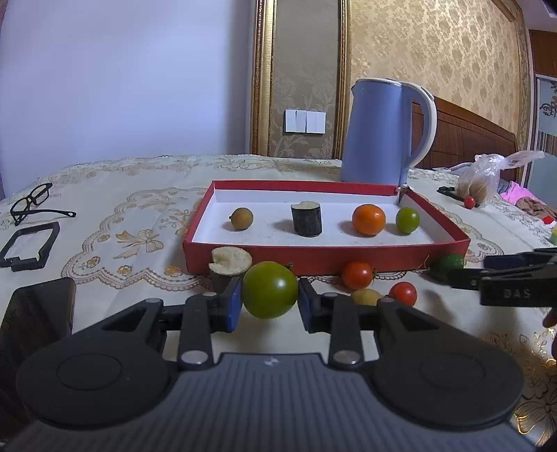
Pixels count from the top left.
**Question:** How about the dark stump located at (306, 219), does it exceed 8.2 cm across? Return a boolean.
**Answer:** False

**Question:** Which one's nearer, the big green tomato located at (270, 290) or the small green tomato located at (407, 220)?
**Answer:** the big green tomato

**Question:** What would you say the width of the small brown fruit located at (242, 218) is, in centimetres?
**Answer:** About 2.8 cm across.

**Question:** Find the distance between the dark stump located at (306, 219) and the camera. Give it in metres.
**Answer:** 0.292 m from the camera.

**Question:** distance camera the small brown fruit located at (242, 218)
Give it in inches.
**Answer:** 11.8 in.

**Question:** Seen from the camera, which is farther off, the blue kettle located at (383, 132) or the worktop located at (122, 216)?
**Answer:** My answer is the blue kettle.

